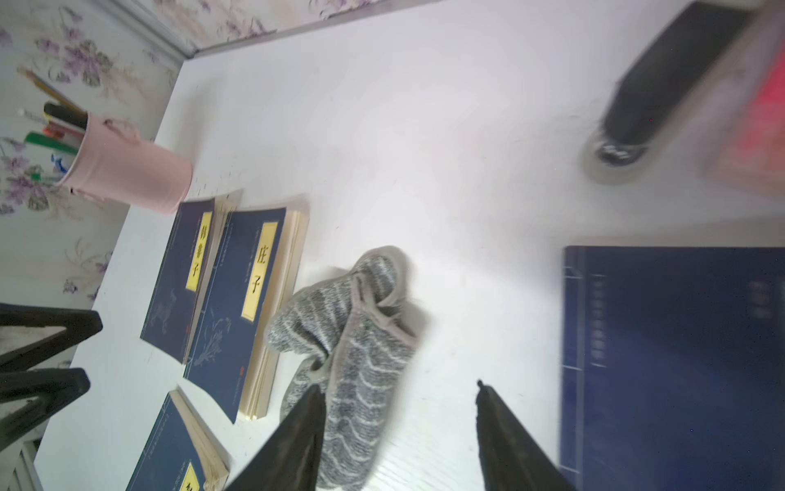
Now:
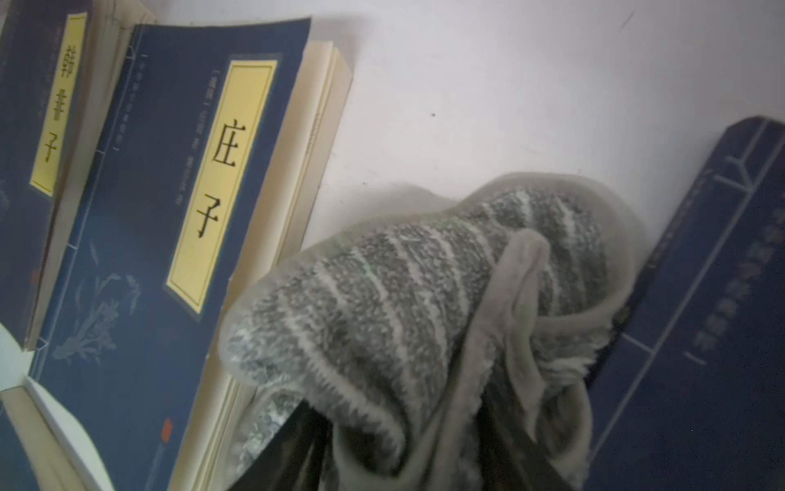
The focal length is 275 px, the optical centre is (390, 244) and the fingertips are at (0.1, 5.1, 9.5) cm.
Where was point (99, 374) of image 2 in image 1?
[214, 365]
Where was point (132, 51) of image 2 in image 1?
[227, 223]
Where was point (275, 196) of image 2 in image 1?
[279, 272]
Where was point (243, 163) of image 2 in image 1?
[267, 261]
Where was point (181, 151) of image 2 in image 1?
[246, 260]
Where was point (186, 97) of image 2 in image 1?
[247, 239]
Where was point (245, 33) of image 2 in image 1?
[267, 212]
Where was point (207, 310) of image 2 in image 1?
[256, 319]
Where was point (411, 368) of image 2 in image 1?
[324, 333]
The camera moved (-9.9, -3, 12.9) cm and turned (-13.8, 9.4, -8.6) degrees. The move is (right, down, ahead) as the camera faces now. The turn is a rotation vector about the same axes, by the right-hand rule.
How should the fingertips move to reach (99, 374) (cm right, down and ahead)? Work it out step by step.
Match in image 1: (214, 365)
Lens distortion: small, but non-square pixels can throw off triangulation
Estimated depth ≈ 13.6 cm
Right of the camera ≈ -14.4 cm
Down from the camera ≈ 6.0 cm
From the fingertips = (right, down, depth) − fingertips = (-14.4, 6.0, 13.6) − (0.1, 5.1, 9.5) = (-14.5, 0.9, 4.1) cm
Between the fingers? no
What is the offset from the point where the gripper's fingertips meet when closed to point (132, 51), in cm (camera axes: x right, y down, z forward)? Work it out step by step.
Match in image 1: (227, 223)
Lens distortion: small, but non-square pixels can throw off triangulation
Estimated depth ≈ 15.0 cm
Right of the camera ≈ -14.1 cm
Down from the camera ≈ -9.8 cm
From the fingertips = (right, down, depth) − fingertips = (-14.1, -9.8, 15.0) − (0.1, 5.1, 9.5) = (-14.2, -14.9, 5.5) cm
Between the fingers? no
